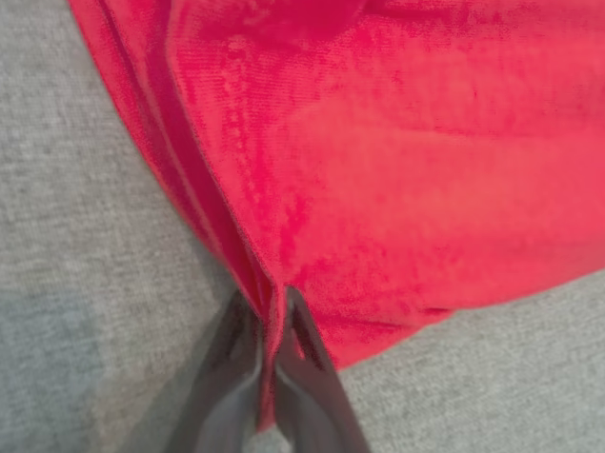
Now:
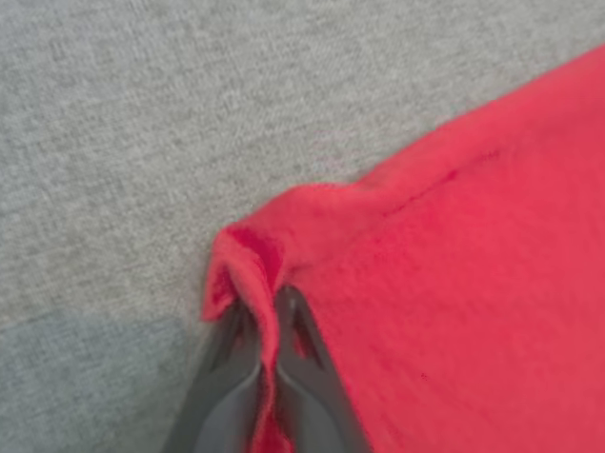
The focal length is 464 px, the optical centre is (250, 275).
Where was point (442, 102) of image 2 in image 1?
out of view
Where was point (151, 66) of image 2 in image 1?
out of view
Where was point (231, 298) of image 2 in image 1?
moved
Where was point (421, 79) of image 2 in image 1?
out of view
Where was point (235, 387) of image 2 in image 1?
on the gripper
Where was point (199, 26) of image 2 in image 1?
out of view
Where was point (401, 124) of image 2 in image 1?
out of view
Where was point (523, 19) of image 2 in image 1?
out of view
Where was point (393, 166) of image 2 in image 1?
out of view
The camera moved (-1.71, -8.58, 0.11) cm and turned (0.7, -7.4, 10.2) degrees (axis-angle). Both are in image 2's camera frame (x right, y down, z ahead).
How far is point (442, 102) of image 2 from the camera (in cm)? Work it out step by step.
In image 1: out of view, so can't triangulate
Depth ≈ 10.9 cm
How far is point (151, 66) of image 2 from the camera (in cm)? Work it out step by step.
In image 1: out of view, so can't triangulate
Depth ≈ 9.6 cm
